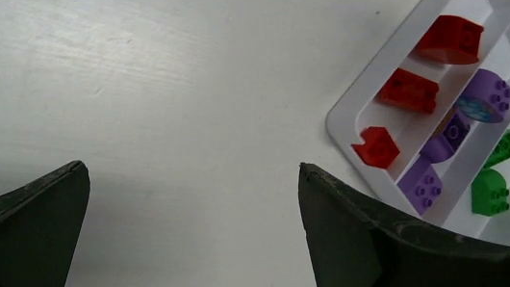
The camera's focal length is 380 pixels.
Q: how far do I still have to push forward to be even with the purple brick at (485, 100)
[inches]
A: 7 in
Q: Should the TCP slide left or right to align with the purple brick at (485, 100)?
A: Right
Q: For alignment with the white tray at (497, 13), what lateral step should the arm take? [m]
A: Right 0.33 m
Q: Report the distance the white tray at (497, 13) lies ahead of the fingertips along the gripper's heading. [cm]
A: 28 cm
